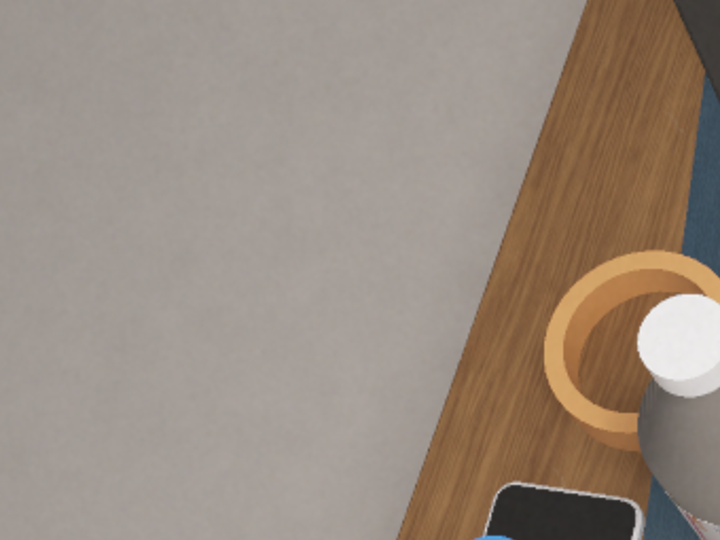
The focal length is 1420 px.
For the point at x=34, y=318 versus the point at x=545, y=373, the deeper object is the point at x=34, y=318.
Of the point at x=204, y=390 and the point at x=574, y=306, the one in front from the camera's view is the point at x=574, y=306.
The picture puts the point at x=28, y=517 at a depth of 1.61 meters.
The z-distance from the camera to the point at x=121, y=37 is 1.94 meters.
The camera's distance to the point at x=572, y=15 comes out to 1.62 meters.
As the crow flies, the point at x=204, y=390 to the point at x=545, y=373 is 0.93 meters.
